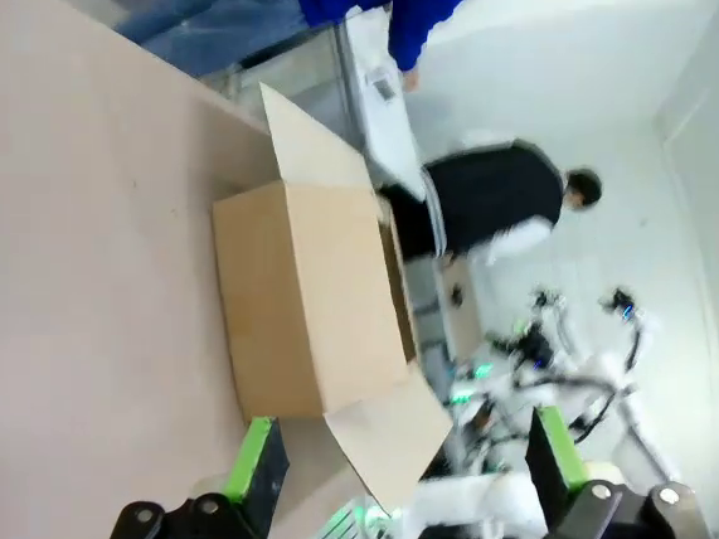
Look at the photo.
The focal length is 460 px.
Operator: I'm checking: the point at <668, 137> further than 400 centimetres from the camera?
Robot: no
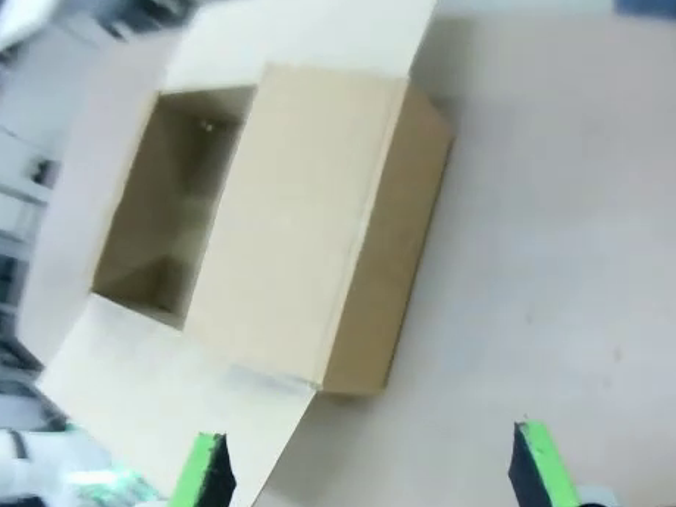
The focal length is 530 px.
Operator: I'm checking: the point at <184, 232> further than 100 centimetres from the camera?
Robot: no
